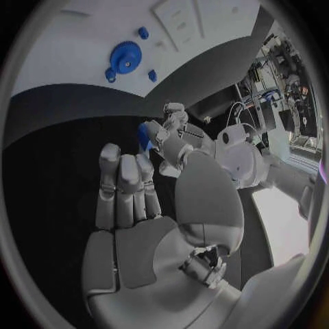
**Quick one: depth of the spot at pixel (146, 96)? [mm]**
Its depth is about 312 mm.

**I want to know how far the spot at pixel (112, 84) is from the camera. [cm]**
17.5 cm or so.

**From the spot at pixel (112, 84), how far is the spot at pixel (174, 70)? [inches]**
6.9 in

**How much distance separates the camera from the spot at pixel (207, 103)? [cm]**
117.7 cm from the camera.

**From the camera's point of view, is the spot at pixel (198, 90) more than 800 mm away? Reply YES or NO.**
NO

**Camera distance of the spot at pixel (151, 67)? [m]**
Around 0.181 m.

